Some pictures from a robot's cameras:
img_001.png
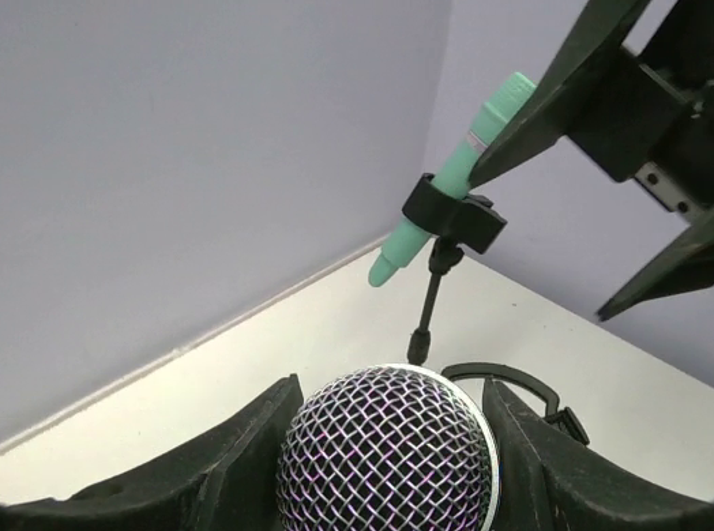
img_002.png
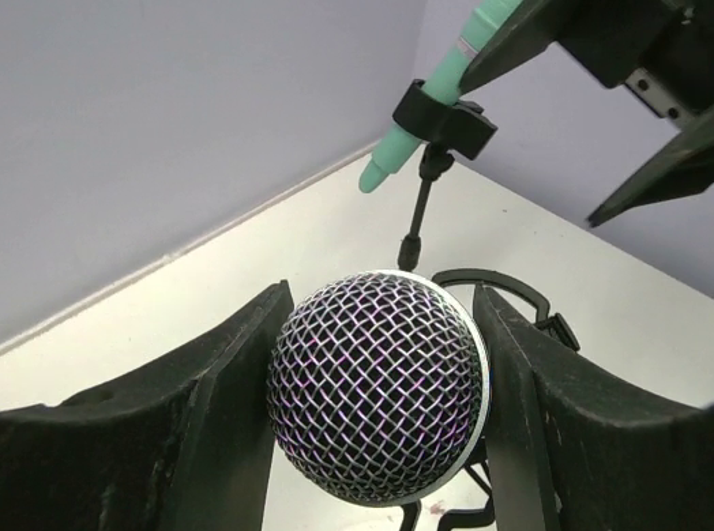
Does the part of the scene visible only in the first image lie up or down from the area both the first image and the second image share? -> Up.
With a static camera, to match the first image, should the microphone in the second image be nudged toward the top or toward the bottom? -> Toward the bottom.
